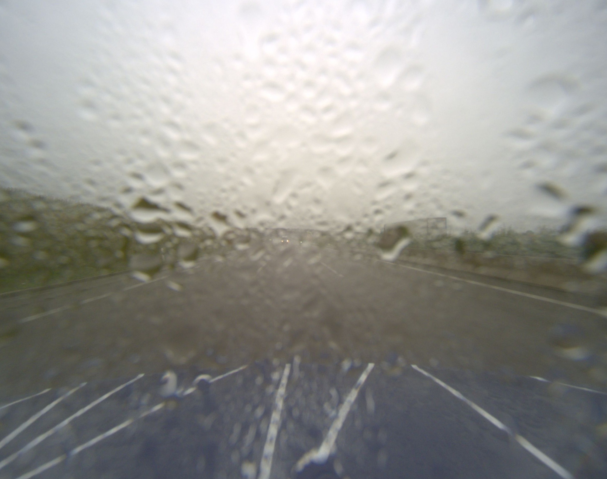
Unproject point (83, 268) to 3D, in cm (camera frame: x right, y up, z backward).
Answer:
(-1259, -166, -1317)

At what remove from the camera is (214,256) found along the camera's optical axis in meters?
24.1

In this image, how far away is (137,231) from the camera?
23214 mm

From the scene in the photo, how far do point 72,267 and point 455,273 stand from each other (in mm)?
19017

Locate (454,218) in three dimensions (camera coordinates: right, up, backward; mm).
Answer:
(18498, 2540, -31616)

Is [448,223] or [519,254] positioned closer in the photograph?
[519,254]

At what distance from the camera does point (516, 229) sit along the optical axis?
29.7 feet

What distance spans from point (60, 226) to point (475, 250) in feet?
78.4

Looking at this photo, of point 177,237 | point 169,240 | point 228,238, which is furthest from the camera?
point 228,238

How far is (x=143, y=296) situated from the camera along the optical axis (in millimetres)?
7185

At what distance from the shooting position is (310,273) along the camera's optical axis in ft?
37.2

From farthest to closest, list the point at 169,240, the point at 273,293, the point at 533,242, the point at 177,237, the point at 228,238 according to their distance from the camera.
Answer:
the point at 228,238
the point at 177,237
the point at 169,240
the point at 533,242
the point at 273,293

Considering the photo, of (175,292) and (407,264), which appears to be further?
(407,264)

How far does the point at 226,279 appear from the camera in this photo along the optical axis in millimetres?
10097

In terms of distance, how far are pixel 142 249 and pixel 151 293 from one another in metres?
15.4

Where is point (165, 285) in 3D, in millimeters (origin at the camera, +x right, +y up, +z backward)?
(-5227, -1744, -8927)

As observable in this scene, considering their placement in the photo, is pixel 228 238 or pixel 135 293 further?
pixel 228 238

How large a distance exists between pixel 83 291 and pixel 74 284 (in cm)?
199

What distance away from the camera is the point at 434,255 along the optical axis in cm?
1230

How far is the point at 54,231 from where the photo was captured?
558 inches

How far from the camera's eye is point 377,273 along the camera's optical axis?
11.0 m

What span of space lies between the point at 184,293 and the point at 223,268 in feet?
20.7

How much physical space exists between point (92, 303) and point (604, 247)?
44.7 ft
